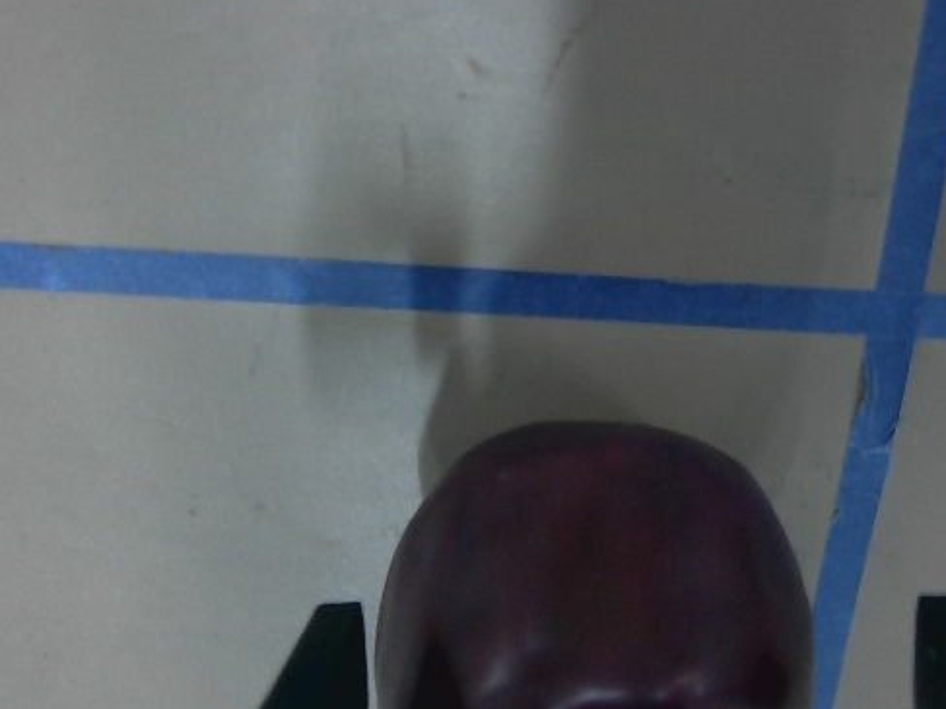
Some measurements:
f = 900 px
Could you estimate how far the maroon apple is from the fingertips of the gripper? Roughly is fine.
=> 0.03 meters.
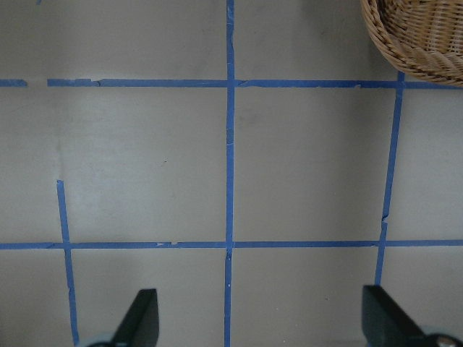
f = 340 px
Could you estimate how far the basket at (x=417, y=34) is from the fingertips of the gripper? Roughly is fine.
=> 0.44 meters.
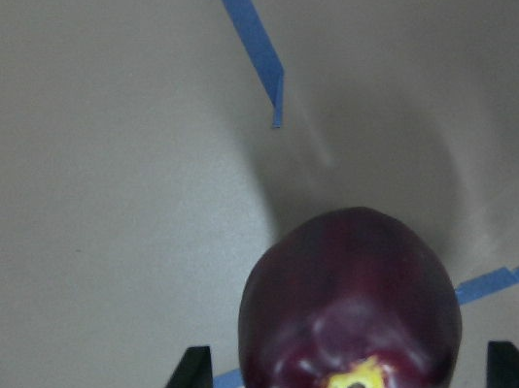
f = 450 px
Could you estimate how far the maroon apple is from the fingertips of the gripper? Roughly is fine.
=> 0.04 meters.
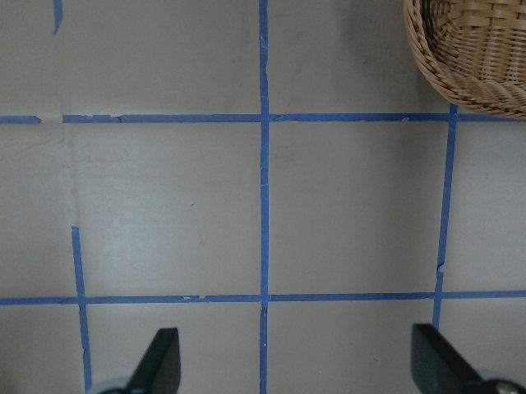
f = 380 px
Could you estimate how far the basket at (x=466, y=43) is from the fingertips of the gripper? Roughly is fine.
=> 0.44 meters.
